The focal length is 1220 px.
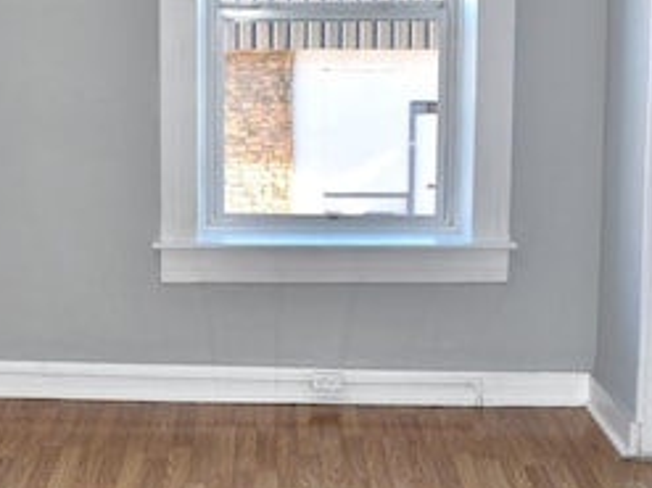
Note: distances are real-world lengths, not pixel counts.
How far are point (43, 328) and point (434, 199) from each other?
1.39m

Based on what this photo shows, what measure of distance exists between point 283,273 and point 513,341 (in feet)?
2.61

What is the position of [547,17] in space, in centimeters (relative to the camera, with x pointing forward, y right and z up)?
(403, 70, 73)

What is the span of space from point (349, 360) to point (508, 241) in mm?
651

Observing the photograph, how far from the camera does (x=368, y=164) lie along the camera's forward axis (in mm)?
4213

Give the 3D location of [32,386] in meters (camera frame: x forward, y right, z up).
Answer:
(4.12, -0.99, -0.49)

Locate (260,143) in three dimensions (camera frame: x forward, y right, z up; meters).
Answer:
(4.16, -0.22, 0.34)

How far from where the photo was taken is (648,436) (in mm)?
3886

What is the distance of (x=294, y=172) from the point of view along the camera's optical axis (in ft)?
13.8

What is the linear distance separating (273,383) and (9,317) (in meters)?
0.92

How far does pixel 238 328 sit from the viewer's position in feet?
13.6

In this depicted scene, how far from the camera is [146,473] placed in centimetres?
360

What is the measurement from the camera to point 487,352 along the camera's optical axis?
424cm

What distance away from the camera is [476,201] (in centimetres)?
411

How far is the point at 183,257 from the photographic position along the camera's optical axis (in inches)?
159

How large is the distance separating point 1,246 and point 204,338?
2.46 feet

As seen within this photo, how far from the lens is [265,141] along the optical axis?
4.16m

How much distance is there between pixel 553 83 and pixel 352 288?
3.06 ft
